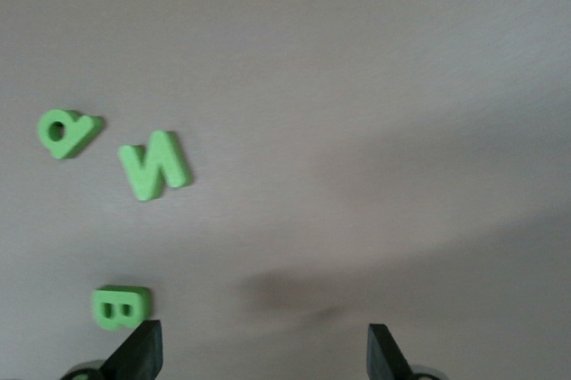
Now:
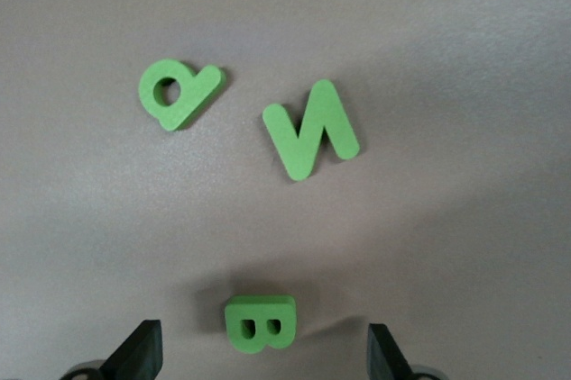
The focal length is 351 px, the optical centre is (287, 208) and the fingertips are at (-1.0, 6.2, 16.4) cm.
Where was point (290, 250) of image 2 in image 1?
[139, 252]
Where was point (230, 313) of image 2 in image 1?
[94, 297]
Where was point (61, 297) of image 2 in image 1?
out of view
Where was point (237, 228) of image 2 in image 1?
[101, 233]
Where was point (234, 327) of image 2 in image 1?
[98, 308]
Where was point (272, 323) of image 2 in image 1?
[126, 307]
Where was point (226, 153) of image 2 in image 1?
[98, 177]
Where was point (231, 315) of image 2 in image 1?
[95, 298]
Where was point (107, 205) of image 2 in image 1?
[10, 211]
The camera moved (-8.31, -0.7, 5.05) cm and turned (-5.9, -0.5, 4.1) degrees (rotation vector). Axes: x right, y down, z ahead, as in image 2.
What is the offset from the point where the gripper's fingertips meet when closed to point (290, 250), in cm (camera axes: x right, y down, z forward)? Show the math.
In image 1: (139, 252)
Lens distortion: small
With the camera's turn undone = (139, 252) rotated by (5.9, 0.5, -4.1) degrees = (146, 226)
Disparity in x = 146 - 290 = -144 px
Pixels from centre = 146 - 287 = -141 px
Depth = (focal length * move right - pixels from centre * move ahead) / disparity = (351 * (-8.31) - (-141) * 5.05) / (-144) = (-2916.81 - (-712.05)) / (-144) = -2204.76 / (-144) = 15.3 cm
Right of the camera = (x - centre x) * depth / focal length = (290 - 287) * 15.3 / 351 = 0.1 cm
Down from the camera = (y - centre y) * depth / focal length = (250 - 208) * 15.3 / 351 = 1.8 cm
From the fingertips = (right, down, depth) - fingertips = (0.1, 1.8, 15.3) - (-1.0, 6.2, 16.4) = (1.1, -4.4, -1.1) cm
Would closing now pinch that exact spot? no
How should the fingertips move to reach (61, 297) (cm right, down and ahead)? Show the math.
In image 1: out of view, so can't triangulate
Depth by eye ~ 17.1 cm
Right of the camera = (x - centre x) * depth / focal length = (61 - 287) * 17.1 / 351 = -11.0 cm
Down from the camera = (y - centre y) * depth / focal length = (297 - 208) * 17.1 / 351 = 4.3 cm
From the fingertips = (right, down, depth) - fingertips = (-11.0, 4.3, 17.1) - (-1.0, 6.2, 16.4) = (-10.0, -1.9, 0.7) cm
Would closing now pinch that exact spot? no
